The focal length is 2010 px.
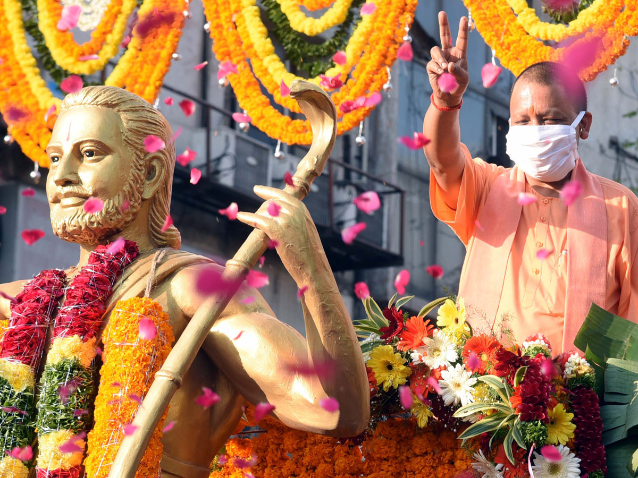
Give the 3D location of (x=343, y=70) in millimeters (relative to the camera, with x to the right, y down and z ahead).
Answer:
(137, -954, 11392)

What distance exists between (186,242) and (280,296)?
1.76 metres

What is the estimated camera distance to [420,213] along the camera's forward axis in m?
28.2

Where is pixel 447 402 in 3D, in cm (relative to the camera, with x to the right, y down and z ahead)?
(40, 51, 629)

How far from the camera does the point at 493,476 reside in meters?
6.16

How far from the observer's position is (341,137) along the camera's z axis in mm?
25493

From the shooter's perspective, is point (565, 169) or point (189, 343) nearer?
point (189, 343)

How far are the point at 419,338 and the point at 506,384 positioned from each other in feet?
1.85

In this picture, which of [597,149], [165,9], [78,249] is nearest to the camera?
[165,9]

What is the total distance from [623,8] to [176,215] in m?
11.8

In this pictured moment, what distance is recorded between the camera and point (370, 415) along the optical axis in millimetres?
6384

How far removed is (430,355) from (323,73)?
549 centimetres

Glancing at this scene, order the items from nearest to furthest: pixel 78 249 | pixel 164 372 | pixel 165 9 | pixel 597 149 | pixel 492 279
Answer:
pixel 164 372 → pixel 492 279 → pixel 165 9 → pixel 78 249 → pixel 597 149

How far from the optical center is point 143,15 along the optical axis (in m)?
13.0

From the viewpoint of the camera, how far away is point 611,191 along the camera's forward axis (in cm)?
741

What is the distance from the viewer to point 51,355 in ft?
20.1

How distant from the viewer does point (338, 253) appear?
80.4 feet

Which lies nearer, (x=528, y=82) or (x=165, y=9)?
(x=528, y=82)

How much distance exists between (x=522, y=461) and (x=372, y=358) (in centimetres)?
79

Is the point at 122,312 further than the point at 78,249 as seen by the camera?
No

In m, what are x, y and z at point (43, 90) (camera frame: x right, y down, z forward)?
(-1.77, -0.96, 12.91)

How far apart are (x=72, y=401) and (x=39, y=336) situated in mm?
438

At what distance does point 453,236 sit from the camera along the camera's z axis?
1109 inches
